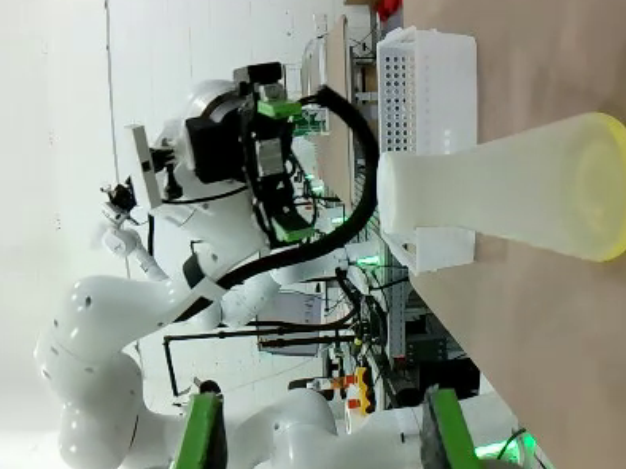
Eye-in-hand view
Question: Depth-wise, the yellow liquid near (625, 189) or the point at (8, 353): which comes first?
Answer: the yellow liquid near (625, 189)

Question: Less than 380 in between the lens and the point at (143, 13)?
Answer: yes

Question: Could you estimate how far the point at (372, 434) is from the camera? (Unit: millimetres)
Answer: 824 mm

